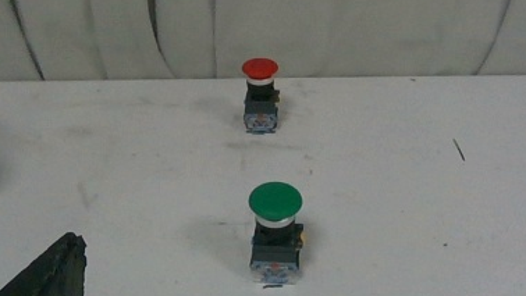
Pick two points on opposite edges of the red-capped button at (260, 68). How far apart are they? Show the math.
True span ≈ 3.6 cm
Edge pixels: (242, 68), (277, 68)
Span in the image = 277 - 242 = 35 px
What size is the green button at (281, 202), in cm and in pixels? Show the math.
True span ≈ 3.7 cm
Edge pixels: (249, 202), (302, 202)
Span in the image = 302 - 249 = 53 px
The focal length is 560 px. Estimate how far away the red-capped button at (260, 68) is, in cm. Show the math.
Depth = focal length · true span / span in the image = 560 · 3.6 / 35 = 57.6 cm
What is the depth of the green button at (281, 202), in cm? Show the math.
Depth = focal length · true span / span in the image = 560 · 3.7 / 53 = 39.1 cm
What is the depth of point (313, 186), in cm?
52.5
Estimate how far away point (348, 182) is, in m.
0.530
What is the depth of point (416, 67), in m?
0.696
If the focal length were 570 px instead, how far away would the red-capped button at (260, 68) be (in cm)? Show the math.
Depth = focal length · true span / span in the image = 570 · 3.6 / 35 = 58.6 cm
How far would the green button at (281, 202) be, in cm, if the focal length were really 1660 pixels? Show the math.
Depth = focal length · true span / span in the image = 1660 · 3.7 / 53 = 115.9 cm
